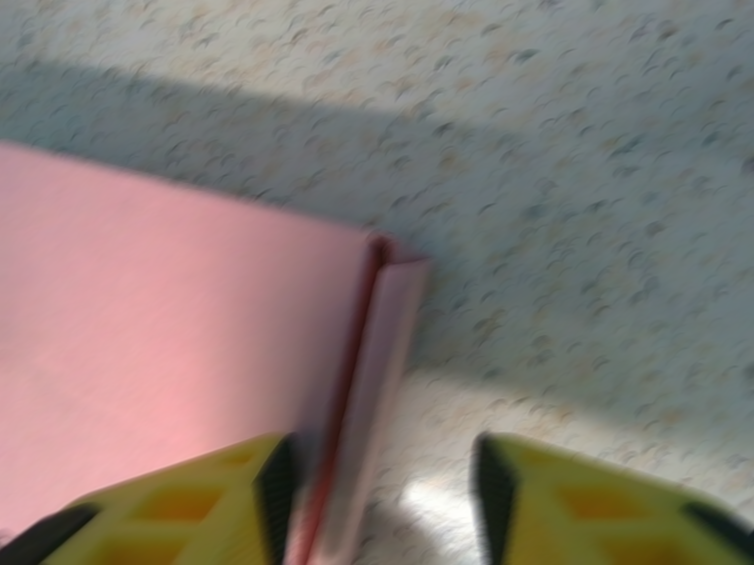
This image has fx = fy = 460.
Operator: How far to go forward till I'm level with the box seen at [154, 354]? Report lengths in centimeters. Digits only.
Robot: 2.0
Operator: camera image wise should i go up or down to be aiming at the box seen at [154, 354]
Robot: up
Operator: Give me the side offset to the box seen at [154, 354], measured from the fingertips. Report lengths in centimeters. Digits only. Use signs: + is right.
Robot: -5.4
